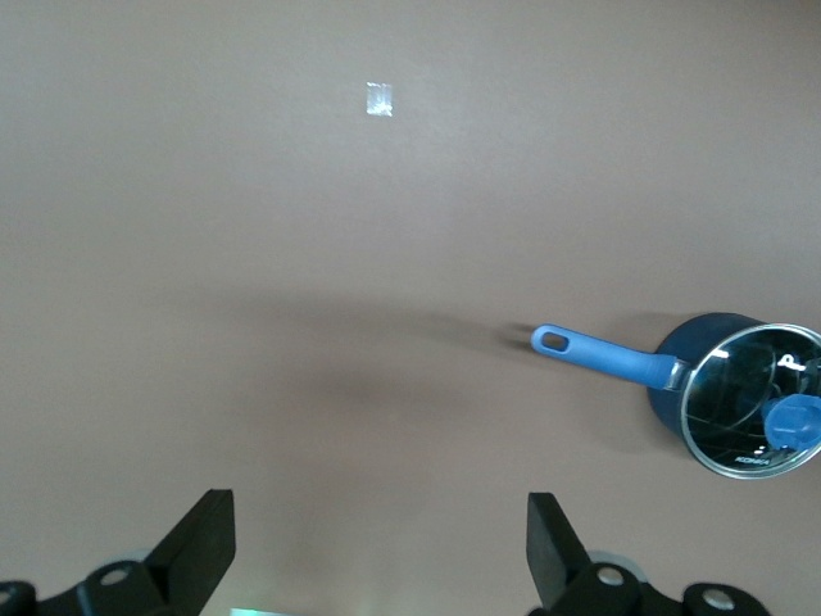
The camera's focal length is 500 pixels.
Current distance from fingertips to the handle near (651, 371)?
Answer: 41.6 centimetres
